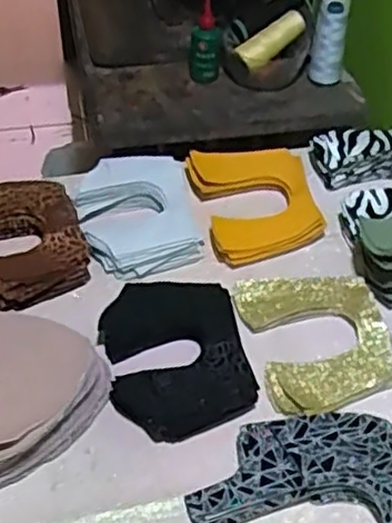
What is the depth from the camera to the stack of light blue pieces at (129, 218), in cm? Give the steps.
Opposite edges: (108, 158), (141, 279)
Real size across the view ≈ 14.0 cm
Size in the image = √((141 − 108)² + (279 − 158)²) = 125 px
Focal length ≈ 730 px
Distance = focal length × real size ÷ size in the image = 730 × 14.0 ÷ 125 = 81.8 cm
